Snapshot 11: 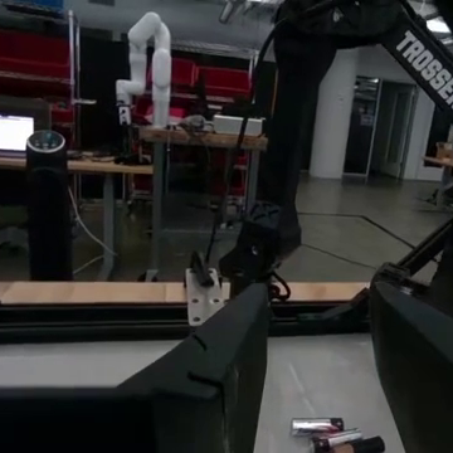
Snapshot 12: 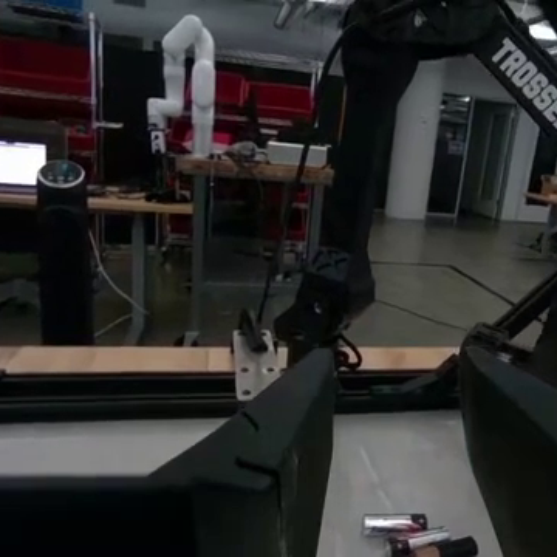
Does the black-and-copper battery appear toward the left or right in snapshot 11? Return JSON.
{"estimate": "right"}

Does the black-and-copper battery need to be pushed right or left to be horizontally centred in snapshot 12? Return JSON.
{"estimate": "left"}

